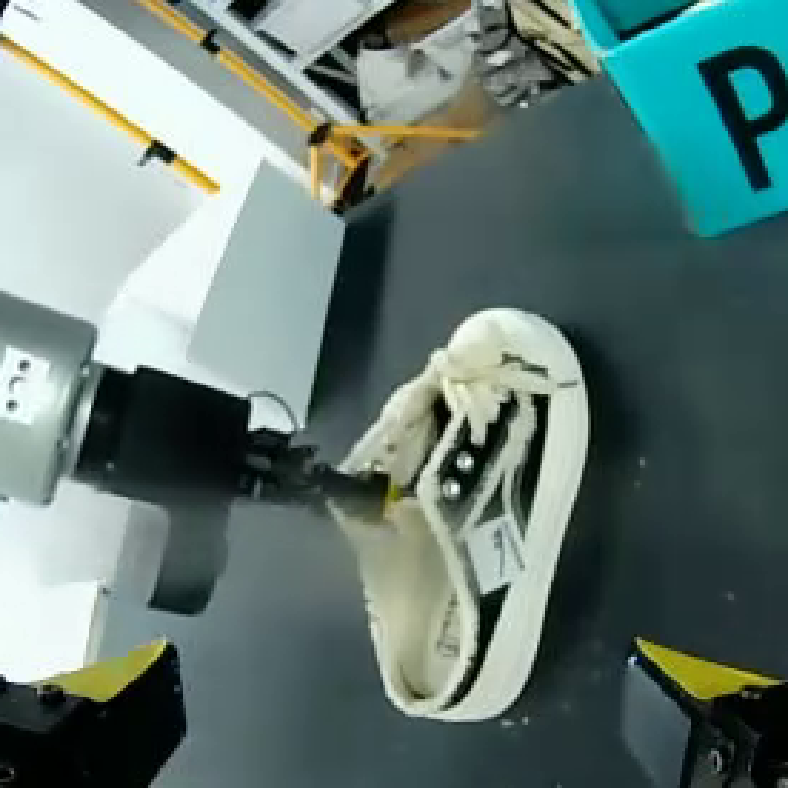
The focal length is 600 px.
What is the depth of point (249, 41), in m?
1.909
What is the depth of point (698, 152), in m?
0.295
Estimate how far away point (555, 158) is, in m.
0.497
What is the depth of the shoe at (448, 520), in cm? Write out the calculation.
Physical size ≈ 24.4 cm
Opposite edges: (400, 706), (503, 311)
Apparent size = sqrt((503 - 400)^2 + (706 - 311)^2) = 408 px
Depth = focal length * physical size / apparent size = 600 * 24.4 / 408 = 35.9 cm
